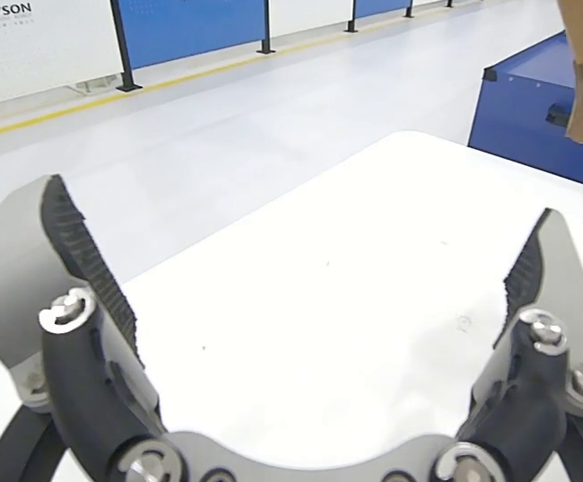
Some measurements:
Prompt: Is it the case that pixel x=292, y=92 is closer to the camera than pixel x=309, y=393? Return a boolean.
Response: false

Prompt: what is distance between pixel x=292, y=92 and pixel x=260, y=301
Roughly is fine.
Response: 269 cm

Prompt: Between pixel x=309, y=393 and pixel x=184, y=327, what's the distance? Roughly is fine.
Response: 14 cm

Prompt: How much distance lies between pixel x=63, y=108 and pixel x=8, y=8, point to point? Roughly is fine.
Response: 64 cm

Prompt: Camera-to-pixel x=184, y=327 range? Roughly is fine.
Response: 44 cm

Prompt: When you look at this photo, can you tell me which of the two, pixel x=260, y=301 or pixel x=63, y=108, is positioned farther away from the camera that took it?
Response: pixel x=63, y=108

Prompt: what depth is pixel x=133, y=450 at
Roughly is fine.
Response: 7 cm

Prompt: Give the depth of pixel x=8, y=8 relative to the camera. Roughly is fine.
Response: 230 cm

